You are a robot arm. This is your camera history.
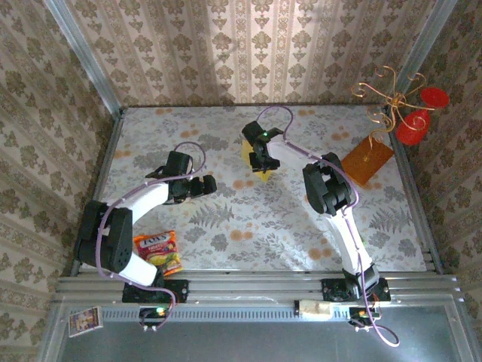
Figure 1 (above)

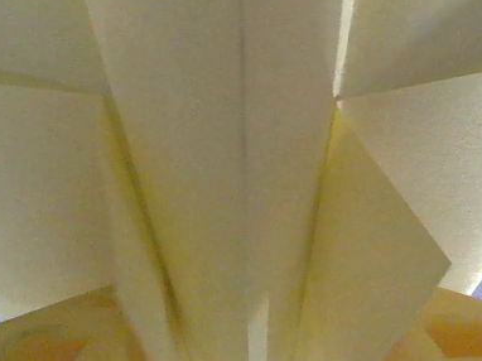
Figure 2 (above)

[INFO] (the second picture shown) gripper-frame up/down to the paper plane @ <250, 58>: up 5.0cm
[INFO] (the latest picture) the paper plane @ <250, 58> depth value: 6.5cm
